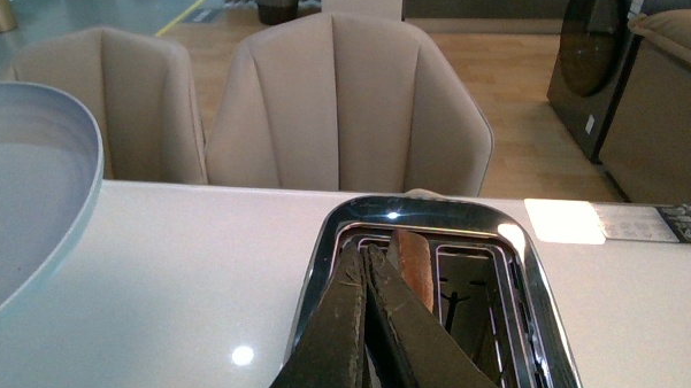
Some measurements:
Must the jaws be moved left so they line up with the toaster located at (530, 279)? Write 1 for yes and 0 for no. 0
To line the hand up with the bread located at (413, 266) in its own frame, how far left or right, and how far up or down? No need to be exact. right 0.04 meters, down 0.10 meters
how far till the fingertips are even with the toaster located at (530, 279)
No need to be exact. 0.13 meters
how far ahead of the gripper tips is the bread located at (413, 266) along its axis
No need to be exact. 0.10 meters
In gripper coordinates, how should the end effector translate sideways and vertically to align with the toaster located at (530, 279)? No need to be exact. right 0.12 meters, down 0.14 meters
